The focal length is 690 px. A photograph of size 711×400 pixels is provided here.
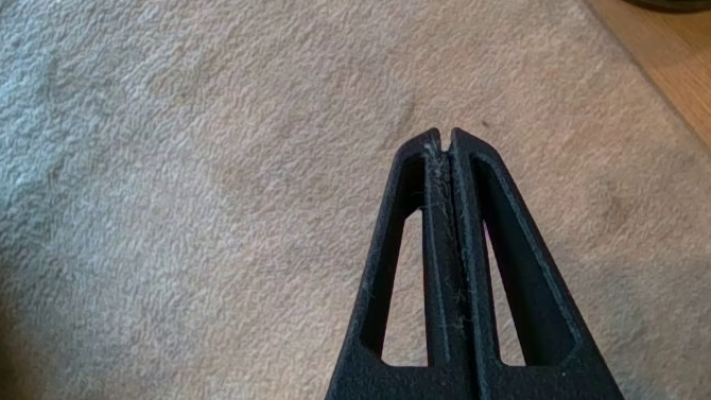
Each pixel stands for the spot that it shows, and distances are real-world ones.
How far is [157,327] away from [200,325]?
1.54 inches

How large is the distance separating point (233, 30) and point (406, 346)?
0.330 meters

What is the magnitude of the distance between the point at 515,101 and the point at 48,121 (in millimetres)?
432

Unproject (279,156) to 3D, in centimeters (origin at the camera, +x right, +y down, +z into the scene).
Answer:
(-6.9, -3.9, 64.5)

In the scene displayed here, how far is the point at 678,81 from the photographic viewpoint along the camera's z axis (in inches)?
25.02

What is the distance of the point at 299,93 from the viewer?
64.5cm

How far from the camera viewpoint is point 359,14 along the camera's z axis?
0.644 meters

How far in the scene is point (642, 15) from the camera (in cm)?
63.8

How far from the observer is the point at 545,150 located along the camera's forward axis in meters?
0.636

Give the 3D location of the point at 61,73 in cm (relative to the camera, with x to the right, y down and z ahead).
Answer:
(-27.2, -11.7, 65.4)

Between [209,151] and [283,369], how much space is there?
0.212 m

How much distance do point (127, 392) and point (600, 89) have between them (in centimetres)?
51.7

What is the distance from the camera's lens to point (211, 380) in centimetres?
64.4

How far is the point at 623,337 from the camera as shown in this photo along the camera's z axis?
63.1 centimetres

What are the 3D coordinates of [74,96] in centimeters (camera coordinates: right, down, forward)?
(-25.9, -9.6, 65.3)

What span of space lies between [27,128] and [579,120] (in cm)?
51.2

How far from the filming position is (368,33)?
2.112ft

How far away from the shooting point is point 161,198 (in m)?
0.648
